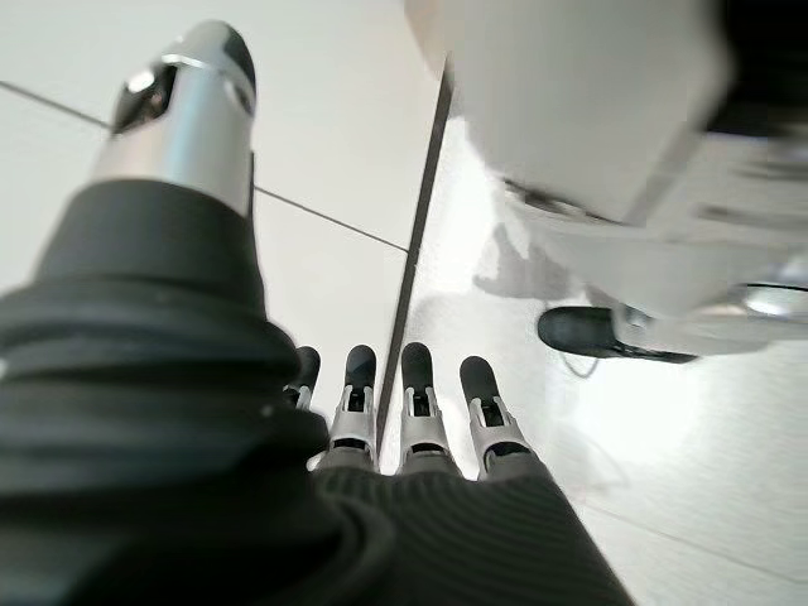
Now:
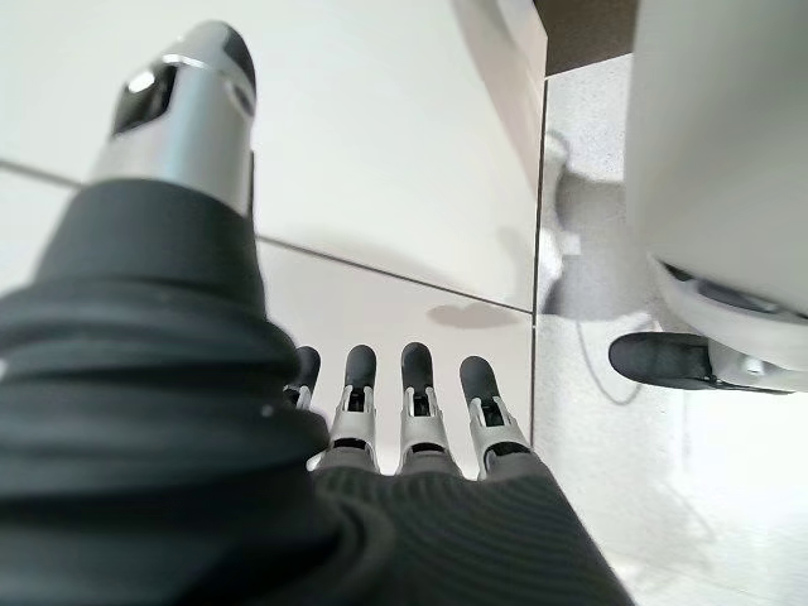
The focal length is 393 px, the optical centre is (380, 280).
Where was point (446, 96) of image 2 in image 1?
[319, 29]
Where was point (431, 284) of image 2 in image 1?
[284, 200]
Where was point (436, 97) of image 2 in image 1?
[306, 28]
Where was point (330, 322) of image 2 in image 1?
hidden
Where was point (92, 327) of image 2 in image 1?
on the gripper
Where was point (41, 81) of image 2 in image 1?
out of view
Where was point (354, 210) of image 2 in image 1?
hidden
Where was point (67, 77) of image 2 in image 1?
out of view
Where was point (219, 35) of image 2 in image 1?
on the gripper
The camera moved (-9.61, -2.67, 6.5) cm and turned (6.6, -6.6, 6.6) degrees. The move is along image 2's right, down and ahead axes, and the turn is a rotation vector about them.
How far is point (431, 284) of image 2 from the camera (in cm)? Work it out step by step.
Same point in image 1: (284, 200)
Lens distortion: small
With the camera's turn undone = (284, 200) rotated by (-6.6, 6.6, -6.6) degrees = (326, 256)
Shift in x = 326 − 431 = -105 px
Pixels from centre = 326 − 380 = -54 px
Depth = (focal length × move right − pixels from centre × move ahead) / shift = (393 × (-9.61) − (-54) × 6.5) / (-105) = (-3776.73 − (-351)) / (-105) = -3425.73 / (-105) = 32.6 cm
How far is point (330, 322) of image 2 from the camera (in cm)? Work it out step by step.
Same point in image 1: hidden, so can't triangulate
Depth by eye ≈ 23.6 cm
